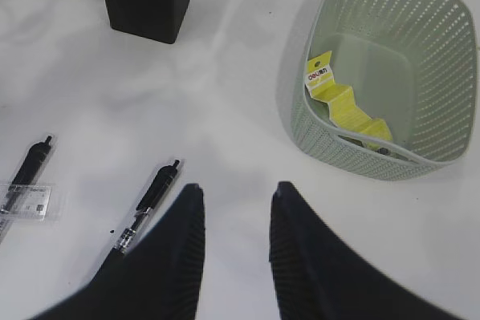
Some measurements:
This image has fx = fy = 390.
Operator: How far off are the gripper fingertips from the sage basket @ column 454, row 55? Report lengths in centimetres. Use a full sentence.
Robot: The gap between the jaw tips and the sage basket @ column 454, row 55 is about 37.8 centimeters.
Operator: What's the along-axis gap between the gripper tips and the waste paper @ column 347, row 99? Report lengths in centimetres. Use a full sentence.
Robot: Projected onto the approach axis, the distance from the fingertips to the waste paper @ column 347, row 99 comes to 29.1 centimeters.
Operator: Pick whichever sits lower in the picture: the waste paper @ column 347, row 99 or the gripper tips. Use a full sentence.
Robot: The gripper tips are lower in the picture.
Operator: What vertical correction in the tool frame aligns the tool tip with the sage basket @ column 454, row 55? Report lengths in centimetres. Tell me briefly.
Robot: You'd move 4.4 centimeters down.
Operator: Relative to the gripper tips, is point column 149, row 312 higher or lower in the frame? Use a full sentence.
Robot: In the frame, point column 149, row 312 appears lower than the gripper tips.
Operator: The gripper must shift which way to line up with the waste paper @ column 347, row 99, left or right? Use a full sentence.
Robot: In the photo, the waste paper @ column 347, row 99 is found to the right of the gripper.
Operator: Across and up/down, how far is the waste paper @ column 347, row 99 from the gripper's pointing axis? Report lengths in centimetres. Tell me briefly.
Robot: Shift 12.5 centimeters right and 9.1 centimeters down.
